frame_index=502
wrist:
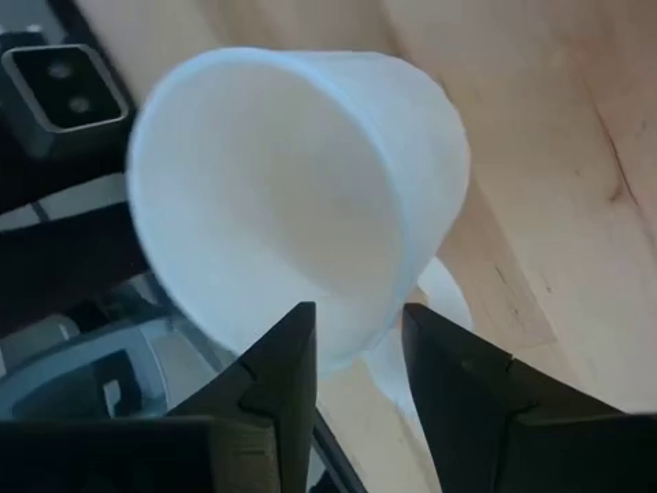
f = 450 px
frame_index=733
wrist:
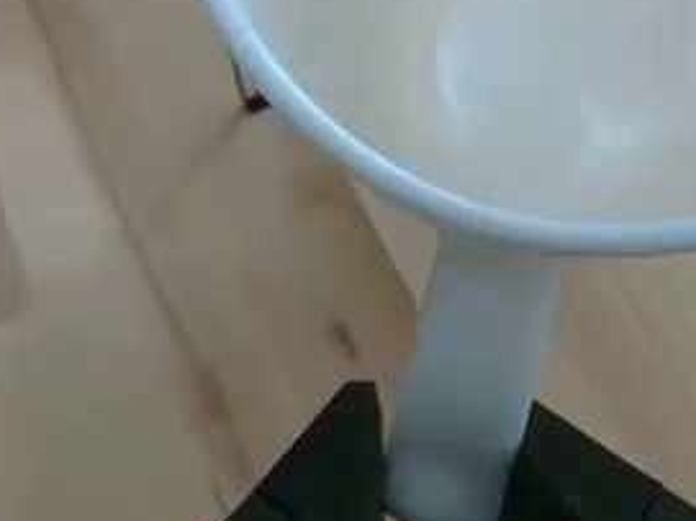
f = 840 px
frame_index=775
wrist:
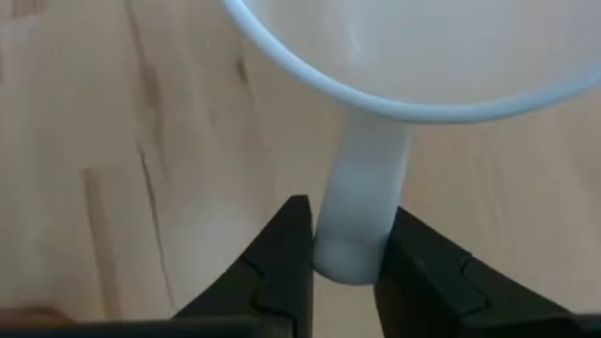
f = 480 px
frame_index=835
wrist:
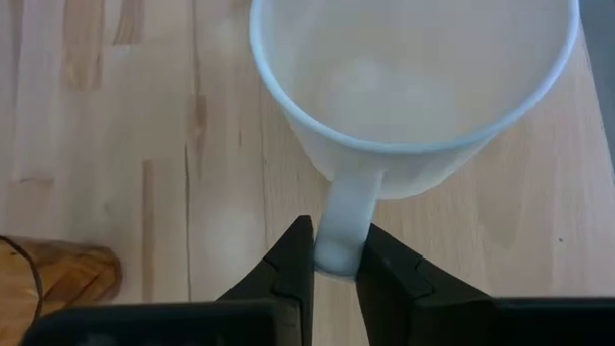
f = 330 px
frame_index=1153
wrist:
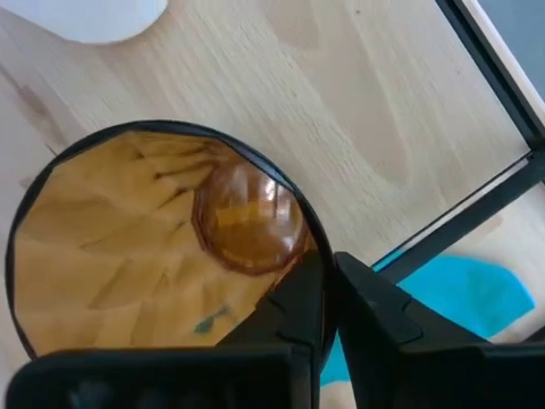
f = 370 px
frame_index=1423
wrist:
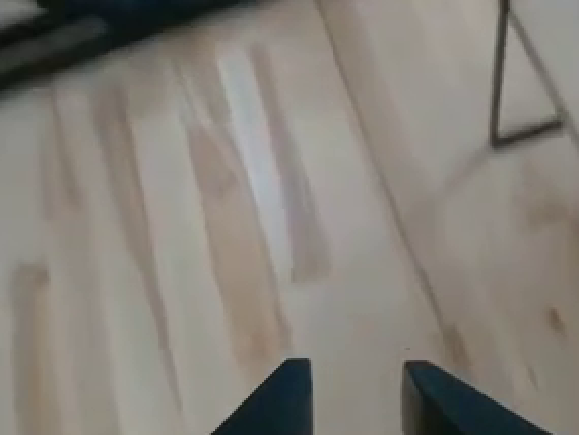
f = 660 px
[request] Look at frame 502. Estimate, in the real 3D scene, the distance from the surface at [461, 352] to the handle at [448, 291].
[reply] Roughly 10.7 cm
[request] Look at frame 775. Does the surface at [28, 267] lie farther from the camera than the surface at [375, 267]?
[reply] Yes
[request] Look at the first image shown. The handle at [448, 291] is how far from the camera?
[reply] Roughly 18.3 cm
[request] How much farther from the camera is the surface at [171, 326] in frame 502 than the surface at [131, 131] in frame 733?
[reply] 56.4 cm
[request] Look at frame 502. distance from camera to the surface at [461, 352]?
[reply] Roughly 8.0 cm
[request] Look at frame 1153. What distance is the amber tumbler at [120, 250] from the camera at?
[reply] Roughly 11.7 cm
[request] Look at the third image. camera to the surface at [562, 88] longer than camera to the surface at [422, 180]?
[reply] No
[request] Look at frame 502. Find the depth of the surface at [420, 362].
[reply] Roughly 9.4 cm
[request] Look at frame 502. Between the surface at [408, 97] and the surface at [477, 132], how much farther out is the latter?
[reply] Roughly 4.3 cm
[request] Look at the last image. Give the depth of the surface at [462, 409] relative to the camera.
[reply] Roughly 8.4 cm
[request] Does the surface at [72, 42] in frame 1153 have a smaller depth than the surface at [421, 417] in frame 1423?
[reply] No
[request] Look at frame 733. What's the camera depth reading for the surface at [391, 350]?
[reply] Roughly 40.1 cm
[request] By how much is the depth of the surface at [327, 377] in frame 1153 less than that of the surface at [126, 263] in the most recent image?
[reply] 16.2 cm
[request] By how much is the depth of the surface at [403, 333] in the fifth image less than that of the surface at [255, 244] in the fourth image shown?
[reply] 25.7 cm
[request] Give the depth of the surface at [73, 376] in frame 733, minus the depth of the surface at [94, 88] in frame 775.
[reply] 5.8 cm
